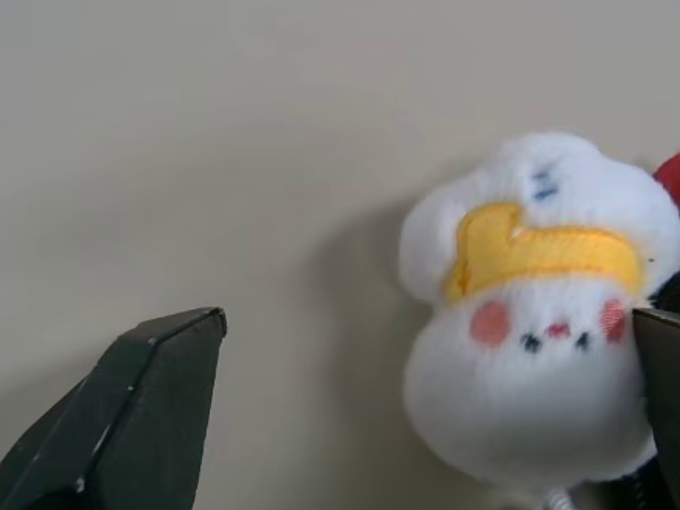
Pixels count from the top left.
Seen from the camera, the spot at pixel (475,410) lies at a depth of ten centimetres.
From the viewpoint of this photo, the spot at pixel (495,182) is eleven centimetres away.
As for the spot at pixel (167,495) and the white fluffy charm @ (531,352), the farther away is the white fluffy charm @ (531,352).
The depth of the spot at pixel (583,279) is ten centimetres.
